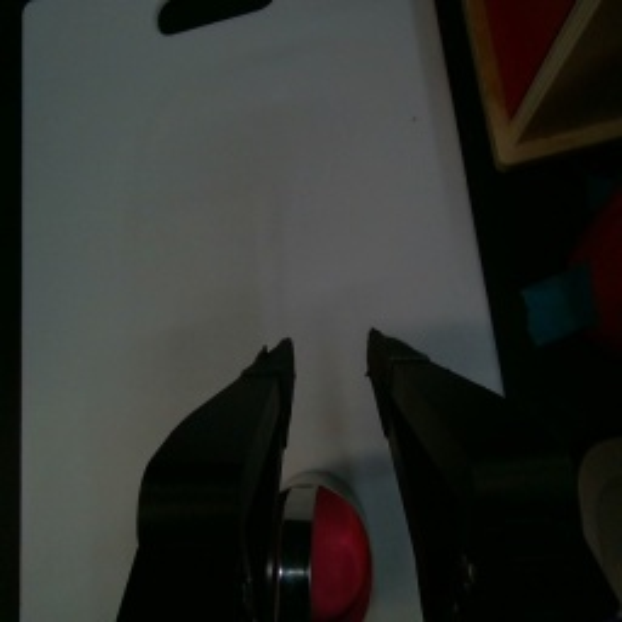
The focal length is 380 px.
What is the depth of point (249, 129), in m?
0.245
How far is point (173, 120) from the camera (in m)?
0.252
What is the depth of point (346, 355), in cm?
22.0
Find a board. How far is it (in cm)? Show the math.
Pixel: (217, 219)
Endpoints: (23, 310), (487, 310)
Span in the image = 487 - 23 = 464 px
True span: about 29.1 cm
Distance from the camera = focal length * true span / span in the image = 380 * 29.1 / 464 = 23.8 cm
